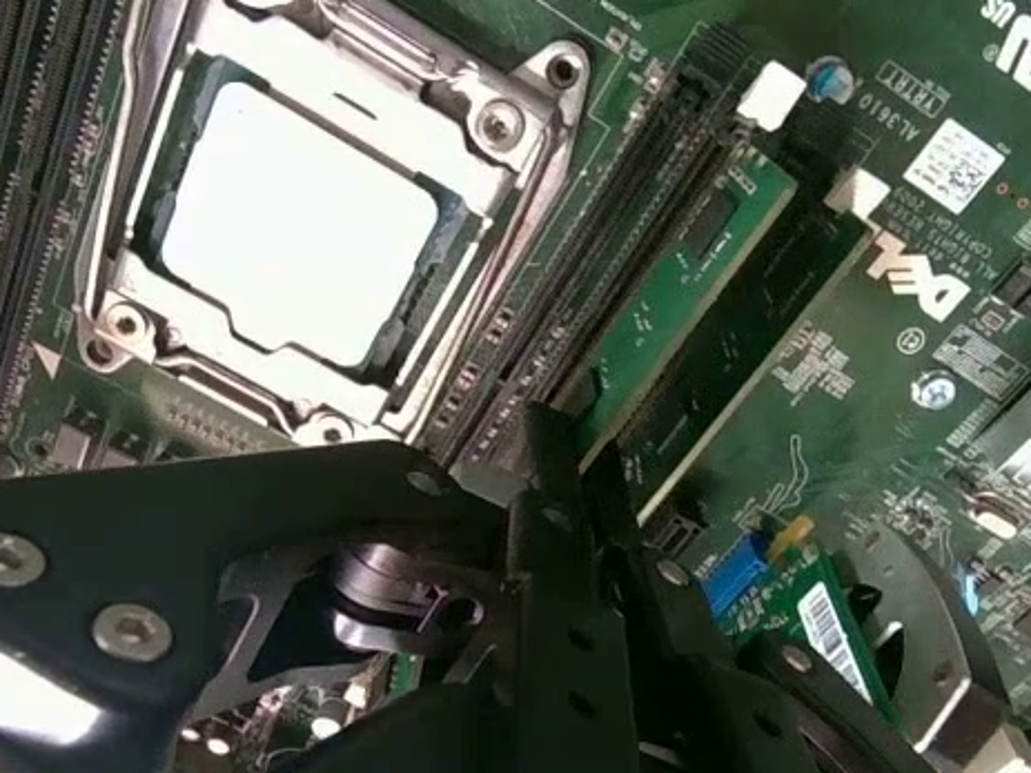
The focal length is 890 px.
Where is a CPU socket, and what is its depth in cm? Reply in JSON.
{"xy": [310, 199], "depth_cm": 15.8}
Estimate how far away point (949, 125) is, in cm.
14.9
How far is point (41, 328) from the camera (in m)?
0.184
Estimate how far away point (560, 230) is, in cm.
16.2
